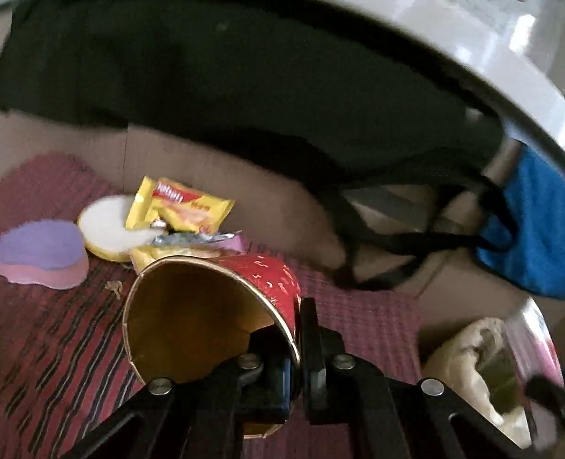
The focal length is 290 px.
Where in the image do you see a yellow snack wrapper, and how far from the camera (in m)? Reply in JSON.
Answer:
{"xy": [182, 206], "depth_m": 0.291}

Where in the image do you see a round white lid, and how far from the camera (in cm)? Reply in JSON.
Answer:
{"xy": [108, 227], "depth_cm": 26.4}

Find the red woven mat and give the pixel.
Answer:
(15, 357)

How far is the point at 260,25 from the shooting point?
21.3cm

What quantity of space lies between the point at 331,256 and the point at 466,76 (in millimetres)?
260

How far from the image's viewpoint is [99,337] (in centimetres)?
18.6

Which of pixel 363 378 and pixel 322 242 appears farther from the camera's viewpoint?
pixel 322 242

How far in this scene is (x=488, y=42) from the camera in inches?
6.57

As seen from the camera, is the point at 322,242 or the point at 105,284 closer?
the point at 105,284

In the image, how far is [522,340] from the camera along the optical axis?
33.1cm

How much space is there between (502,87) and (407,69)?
0.326 feet

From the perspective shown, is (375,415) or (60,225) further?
(60,225)

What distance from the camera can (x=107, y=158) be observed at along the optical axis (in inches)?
12.63

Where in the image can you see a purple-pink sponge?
(43, 250)

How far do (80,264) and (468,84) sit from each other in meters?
0.419

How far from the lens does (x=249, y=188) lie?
0.318 m

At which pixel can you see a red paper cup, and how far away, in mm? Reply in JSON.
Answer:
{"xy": [201, 315], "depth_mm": 138}

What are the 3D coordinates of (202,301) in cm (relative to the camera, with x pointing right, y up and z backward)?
(-4.2, -3.7, -14.0)

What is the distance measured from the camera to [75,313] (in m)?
0.191

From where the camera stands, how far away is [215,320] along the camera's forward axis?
0.141 metres

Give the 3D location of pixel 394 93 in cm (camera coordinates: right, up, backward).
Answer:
(10.1, 12.6, -22.6)

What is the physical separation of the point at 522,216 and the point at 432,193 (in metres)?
0.133
